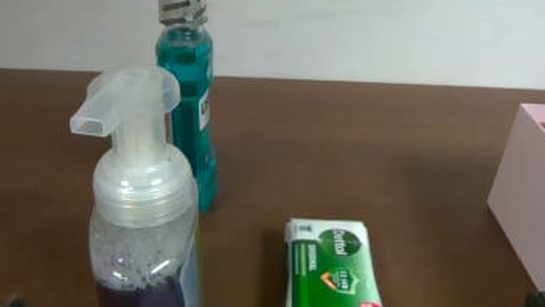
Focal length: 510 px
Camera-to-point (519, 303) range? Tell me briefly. Depth: 0.325 meters.
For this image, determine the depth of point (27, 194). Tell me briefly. Roughly 0.405 meters.
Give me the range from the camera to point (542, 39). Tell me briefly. Estimated at 0.606 meters.
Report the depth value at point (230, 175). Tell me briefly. Looks like 0.440 meters.
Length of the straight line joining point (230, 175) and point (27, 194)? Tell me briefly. Around 0.163 meters, point to point.
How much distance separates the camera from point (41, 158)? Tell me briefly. It's 0.451 meters away.
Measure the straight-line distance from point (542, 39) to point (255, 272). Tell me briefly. Around 0.487 meters.
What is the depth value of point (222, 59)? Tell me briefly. Its depth is about 0.628 meters.
